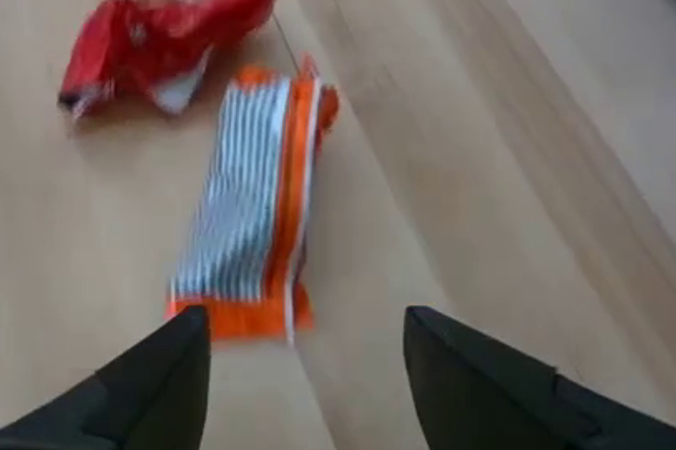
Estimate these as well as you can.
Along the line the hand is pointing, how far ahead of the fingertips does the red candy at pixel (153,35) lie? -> roughly 7.2 centimeters
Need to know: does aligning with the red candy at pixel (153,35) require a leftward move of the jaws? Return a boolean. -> true
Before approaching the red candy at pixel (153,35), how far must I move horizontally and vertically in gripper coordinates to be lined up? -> left: 4.2 centimeters / up: 5.6 centimeters
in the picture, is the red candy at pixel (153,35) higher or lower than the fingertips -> higher
